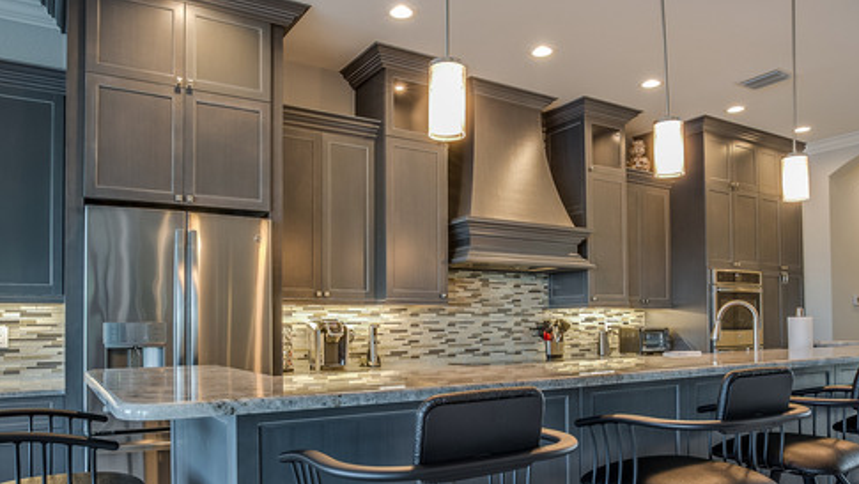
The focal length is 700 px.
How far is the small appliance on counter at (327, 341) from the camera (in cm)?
418.0
